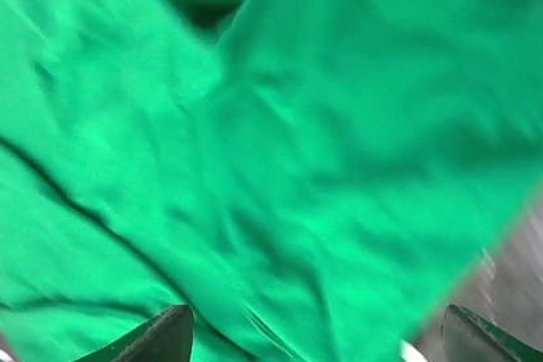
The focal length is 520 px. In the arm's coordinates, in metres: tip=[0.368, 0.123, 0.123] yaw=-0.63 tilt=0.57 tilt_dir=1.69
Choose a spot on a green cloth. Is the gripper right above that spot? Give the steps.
Green cloth: at (277, 129)
Spot straight below the gripper: (408, 199)
Offset right in the picture ≈ -0.067 m
Offset up in the picture ≈ 0.024 m
Picture right, in the arm's axes = (cos(yaw), sin(yaw)) = (cos(-0.63), sin(-0.63)) = (0.808, -0.589)
Picture up, in the arm's axes = (-sin(yaw), cos(yaw)) = (0.589, 0.808)
Move = offset right × picture right + offset up × picture up = -0.067 × (0.808, -0.589) + 0.024 × (0.589, 0.808) = (-0.040, 0.059) m
Goal = tip + move = (0.368, 0.123) + (-0.040, 0.059) = (0.328, 0.182) m
Distance to move = √((-0.040)² + 0.059²) = 0.071 m
Lined up (within 0.02 m)? 0.071 ≥ 0.02, so no
